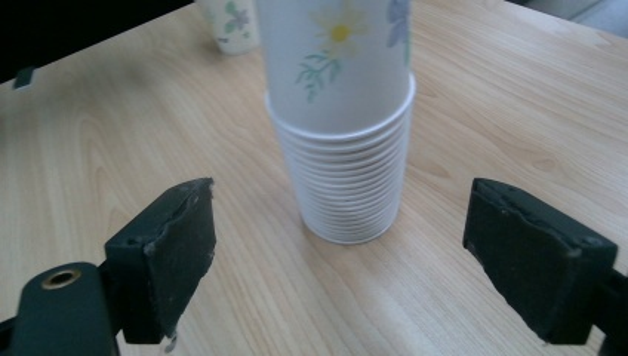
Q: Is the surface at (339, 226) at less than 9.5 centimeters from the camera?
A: No
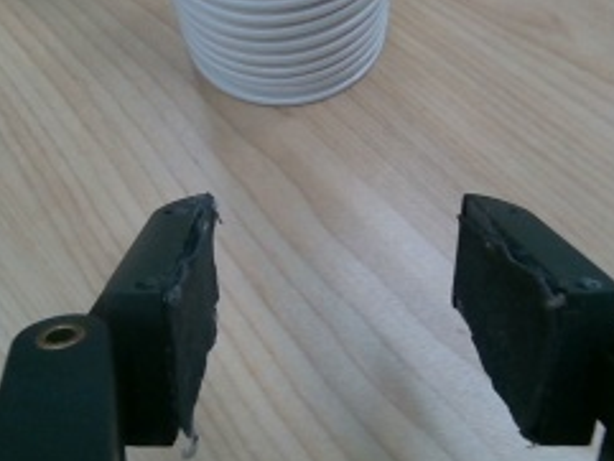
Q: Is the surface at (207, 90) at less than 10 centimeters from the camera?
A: No
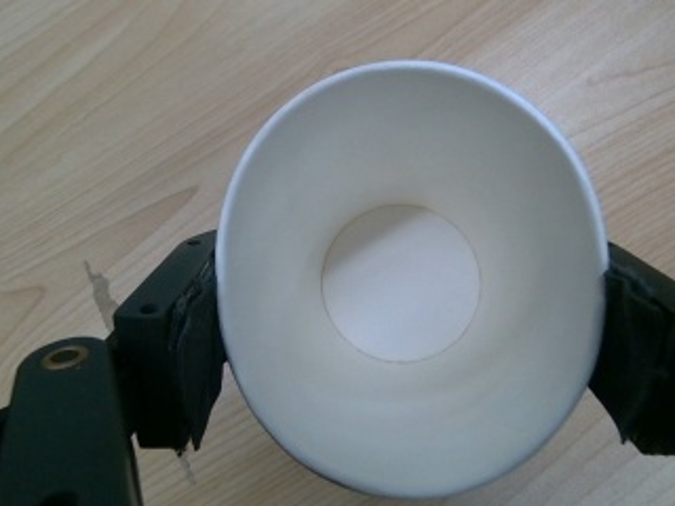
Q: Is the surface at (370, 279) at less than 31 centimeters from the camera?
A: Yes
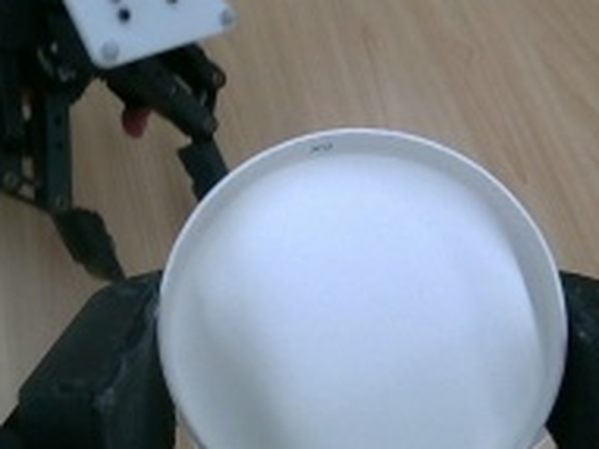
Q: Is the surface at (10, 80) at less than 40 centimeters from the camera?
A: Yes
